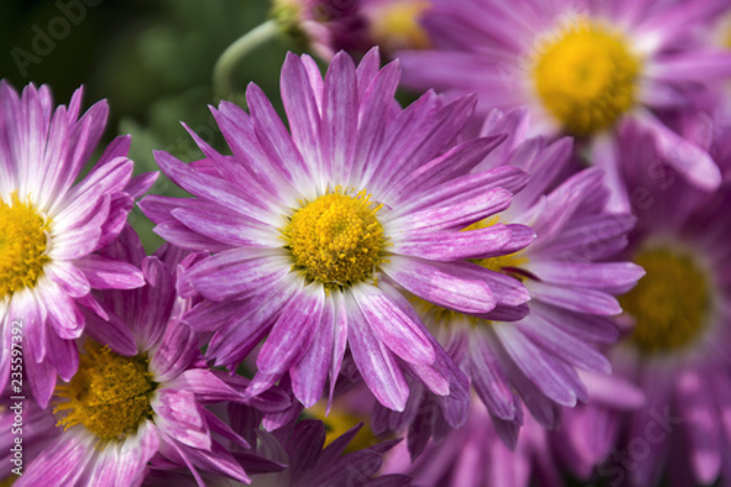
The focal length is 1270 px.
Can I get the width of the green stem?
3 millimetres.
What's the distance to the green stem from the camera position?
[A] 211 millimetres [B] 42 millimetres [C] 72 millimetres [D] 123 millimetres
A
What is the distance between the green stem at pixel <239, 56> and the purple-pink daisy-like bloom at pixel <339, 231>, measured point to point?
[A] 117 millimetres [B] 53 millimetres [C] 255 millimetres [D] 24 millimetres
B
